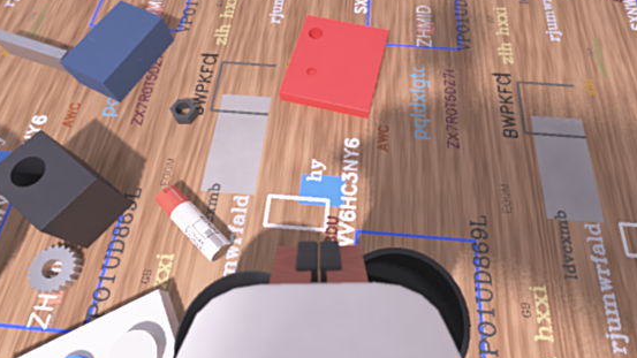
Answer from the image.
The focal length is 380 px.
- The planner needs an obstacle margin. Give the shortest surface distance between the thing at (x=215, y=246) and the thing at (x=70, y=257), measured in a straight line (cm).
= 6.5
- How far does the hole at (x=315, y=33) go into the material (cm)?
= 0.9
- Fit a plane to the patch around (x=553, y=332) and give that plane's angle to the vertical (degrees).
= 90
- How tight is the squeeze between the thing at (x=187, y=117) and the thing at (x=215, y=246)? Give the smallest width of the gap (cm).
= 6.1
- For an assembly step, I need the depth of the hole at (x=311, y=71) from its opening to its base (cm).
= 0.4
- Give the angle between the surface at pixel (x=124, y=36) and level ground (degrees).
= 0
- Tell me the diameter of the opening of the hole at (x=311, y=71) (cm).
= 0.9
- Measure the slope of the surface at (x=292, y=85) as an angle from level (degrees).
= 0
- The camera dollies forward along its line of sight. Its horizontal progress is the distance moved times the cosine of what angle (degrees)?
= 67
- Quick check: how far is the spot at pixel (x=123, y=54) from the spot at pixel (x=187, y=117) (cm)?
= 7.7
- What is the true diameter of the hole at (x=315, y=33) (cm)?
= 1.4
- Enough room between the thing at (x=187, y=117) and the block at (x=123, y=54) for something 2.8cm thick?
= yes
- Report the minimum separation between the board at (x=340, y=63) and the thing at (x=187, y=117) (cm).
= 7.1
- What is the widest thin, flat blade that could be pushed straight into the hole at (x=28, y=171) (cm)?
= 2.3
